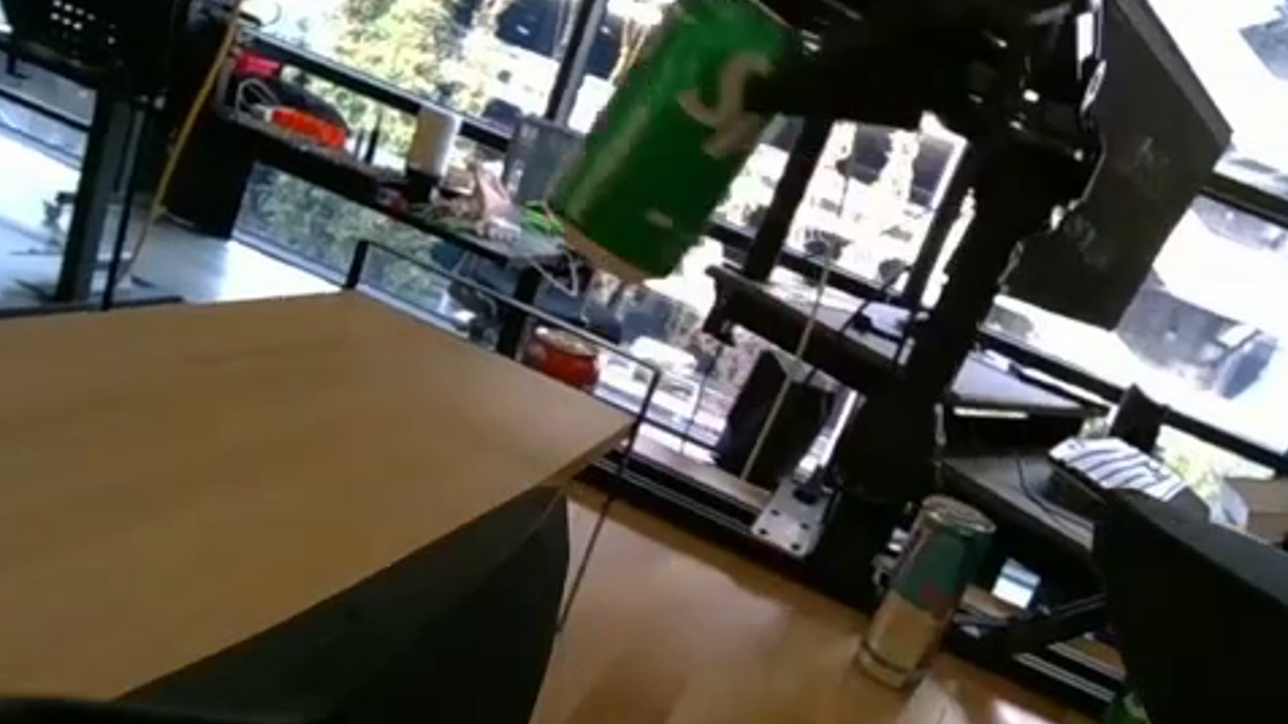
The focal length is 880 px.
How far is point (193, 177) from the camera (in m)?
3.567
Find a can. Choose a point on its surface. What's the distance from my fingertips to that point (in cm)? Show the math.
Where the fingertips would meet: at (827, 523), depth ~ 11.0 cm
Can: at (671, 117), depth ~ 35.0 cm
Forward = object depth - fingertip depth = 35.0 - 11.0 = 24.0 cm
Right of the fingertips ~ -4.0 cm
Down from the fingertips ~ -12.0 cm
Straight-line distance = sqrt(forward**2 + right**2 + down**2) = sqrt(24.0**2 + (-4.0)**2 + (-12.0)**2) = 27.1 cm
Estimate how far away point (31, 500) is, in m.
0.246
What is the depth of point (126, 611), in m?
0.221
